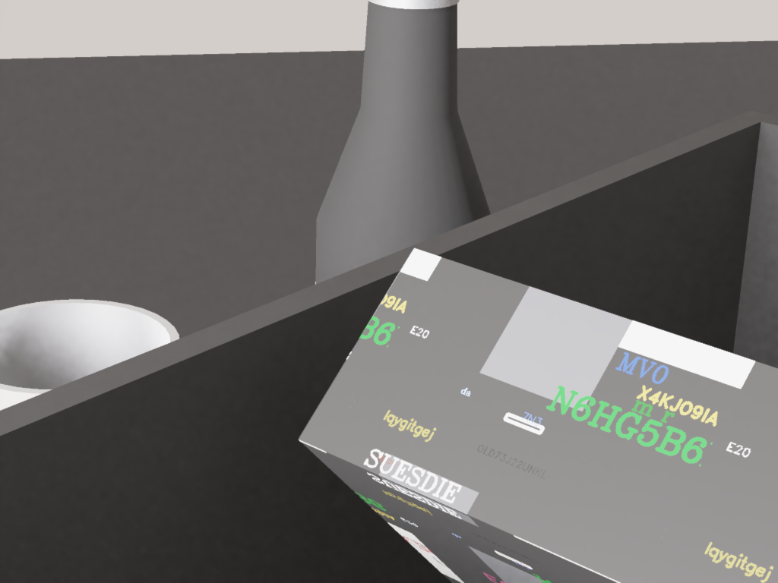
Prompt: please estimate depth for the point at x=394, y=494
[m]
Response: 0.359 m from the camera.

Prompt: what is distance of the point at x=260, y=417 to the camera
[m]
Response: The camera is 0.403 m from the point at x=260, y=417.

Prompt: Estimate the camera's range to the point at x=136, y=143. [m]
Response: Somewhere near 4.072 m.

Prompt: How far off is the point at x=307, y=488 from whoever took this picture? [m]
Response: Roughly 0.425 m from the viewpoint.

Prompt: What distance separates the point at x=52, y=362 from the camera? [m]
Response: Around 0.556 m.

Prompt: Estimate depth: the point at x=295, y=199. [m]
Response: 3.728 m.

